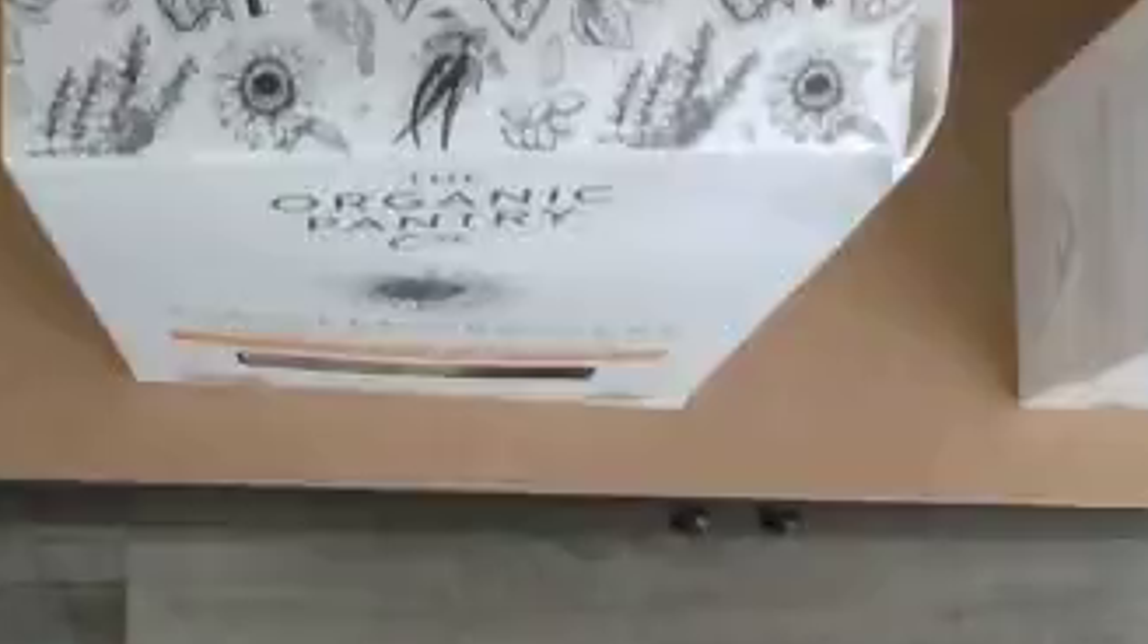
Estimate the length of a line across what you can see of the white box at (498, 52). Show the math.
Real size ~ 12.2 cm
Opposite edges: (8, 41), (945, 63)
Size in pixels = sqrt((945 - 8)**2 + (63 - 41)**2) = 937 px
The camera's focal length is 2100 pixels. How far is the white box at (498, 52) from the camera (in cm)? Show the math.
Distance = focal length * real size / size in pixels = 2100 * 12.2 / 937 = 27.3 cm
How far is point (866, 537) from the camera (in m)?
0.52
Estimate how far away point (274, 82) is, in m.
0.28
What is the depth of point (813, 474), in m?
0.45
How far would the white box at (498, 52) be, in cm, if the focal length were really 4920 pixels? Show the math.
Distance = focal length * real size / size in pixels = 4920 * 12.2 / 937 = 64.1 cm
